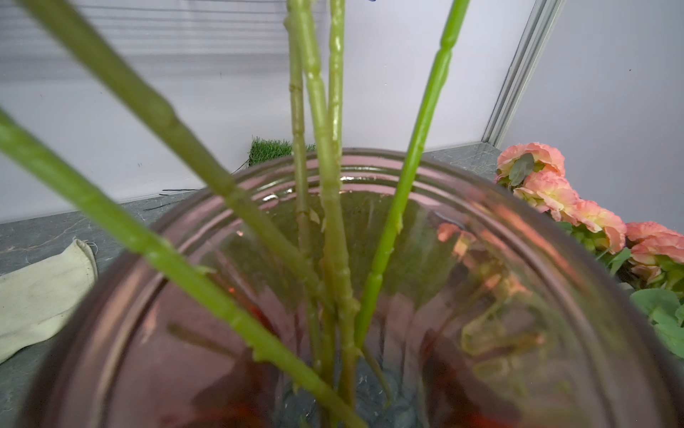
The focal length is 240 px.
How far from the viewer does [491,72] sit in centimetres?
57.5

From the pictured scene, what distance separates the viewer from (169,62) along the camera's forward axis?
35.8 cm

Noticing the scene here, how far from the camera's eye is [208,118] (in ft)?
1.36

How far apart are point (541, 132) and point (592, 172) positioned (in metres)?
0.13

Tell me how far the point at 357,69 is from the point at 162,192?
42.4 centimetres

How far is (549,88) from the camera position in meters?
0.53

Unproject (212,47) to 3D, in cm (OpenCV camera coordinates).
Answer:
(-20.2, -23.8, 37.1)

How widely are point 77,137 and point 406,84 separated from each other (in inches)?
22.80

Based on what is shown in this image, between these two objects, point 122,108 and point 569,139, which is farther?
point 569,139

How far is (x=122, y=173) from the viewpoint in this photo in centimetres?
39.7

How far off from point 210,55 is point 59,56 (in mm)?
176

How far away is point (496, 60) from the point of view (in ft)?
1.84

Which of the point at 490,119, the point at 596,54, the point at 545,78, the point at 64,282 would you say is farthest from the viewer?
the point at 490,119

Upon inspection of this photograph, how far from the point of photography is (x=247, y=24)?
37.6 centimetres

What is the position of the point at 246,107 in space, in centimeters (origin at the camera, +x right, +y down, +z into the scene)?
(-17.2, -17.5, 43.0)

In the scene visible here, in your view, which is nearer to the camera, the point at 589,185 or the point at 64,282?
the point at 64,282

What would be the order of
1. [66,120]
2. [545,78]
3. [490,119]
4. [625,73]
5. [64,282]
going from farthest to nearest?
[490,119]
[545,78]
[625,73]
[66,120]
[64,282]

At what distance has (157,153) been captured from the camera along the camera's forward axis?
40.4 cm

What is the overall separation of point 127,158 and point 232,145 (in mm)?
160

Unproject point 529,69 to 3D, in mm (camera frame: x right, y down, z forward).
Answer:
(438, -312, 560)

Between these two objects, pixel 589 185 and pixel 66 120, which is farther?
pixel 589 185

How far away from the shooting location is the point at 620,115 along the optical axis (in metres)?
0.44

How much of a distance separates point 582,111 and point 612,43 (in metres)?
0.11
